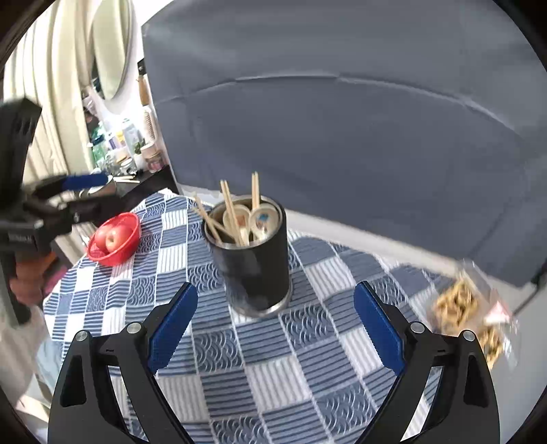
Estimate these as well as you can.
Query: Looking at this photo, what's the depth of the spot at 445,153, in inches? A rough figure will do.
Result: 9 inches
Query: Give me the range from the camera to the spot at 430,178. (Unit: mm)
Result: 277 millimeters
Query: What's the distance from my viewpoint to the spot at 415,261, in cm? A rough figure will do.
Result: 36 centimeters
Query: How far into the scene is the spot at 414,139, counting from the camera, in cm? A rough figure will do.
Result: 26 centimeters
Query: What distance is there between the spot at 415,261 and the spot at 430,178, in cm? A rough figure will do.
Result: 18 centimeters
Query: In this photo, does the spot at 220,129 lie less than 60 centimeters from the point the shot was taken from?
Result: yes
